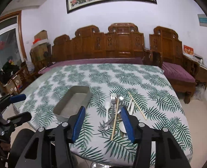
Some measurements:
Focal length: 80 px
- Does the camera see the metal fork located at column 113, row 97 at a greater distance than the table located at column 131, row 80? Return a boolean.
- False
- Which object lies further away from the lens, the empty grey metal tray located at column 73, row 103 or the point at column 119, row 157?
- The empty grey metal tray located at column 73, row 103
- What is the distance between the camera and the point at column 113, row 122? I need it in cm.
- 29.6 centimetres
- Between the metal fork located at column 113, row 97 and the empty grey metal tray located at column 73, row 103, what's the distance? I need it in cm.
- 21.0 centimetres
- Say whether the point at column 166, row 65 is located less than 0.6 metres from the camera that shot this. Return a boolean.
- False
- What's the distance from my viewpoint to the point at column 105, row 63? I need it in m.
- 1.235 metres
